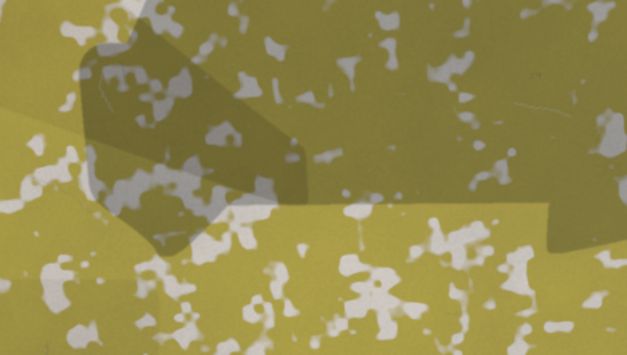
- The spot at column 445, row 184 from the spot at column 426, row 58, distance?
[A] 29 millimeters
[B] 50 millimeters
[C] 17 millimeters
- [A] 29 millimeters
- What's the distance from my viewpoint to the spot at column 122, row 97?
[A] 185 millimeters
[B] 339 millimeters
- [A] 185 millimeters
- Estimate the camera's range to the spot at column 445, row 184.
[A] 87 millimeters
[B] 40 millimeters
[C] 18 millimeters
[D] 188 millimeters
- [D] 188 millimeters
